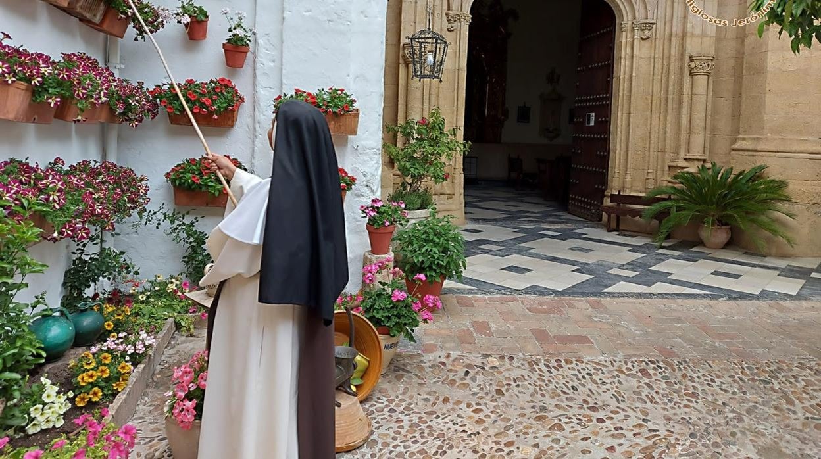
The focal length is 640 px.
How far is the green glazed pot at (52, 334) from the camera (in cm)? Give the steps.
Edge pixels: (43, 311), (64, 354)
Physical span ≈ 23.2 cm
Span in the image = √((64 − 43)² + (354 − 311)²) = 48 px
Depth = focal length × physical span / span in the image = 640 × 23.2 / 48 = 309.3 cm
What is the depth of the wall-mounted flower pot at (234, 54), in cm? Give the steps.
Edge pixels: (222, 48), (249, 48)
Physical span ≈ 19.3 cm
Span in the image = 249 − 222 = 27 px
Depth = focal length × physical span / span in the image = 640 × 19.3 / 27 = 457.5 cm
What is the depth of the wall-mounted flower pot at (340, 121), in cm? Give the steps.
Edge pixels: (325, 117), (359, 117)
Physical span ≈ 24.3 cm
Span in the image = 359 − 325 = 34 px
Depth = focal length × physical span / span in the image = 640 × 24.3 / 34 = 457.4 cm
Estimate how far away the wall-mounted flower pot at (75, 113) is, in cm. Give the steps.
Edge pixels: (56, 108), (108, 116)
Physical span ≈ 26.9 cm
Span in the image = √((108 − 56)² + (116 − 108)²) = 53 px
Depth = focal length × physical span / span in the image = 640 × 26.9 / 53 = 324.8 cm
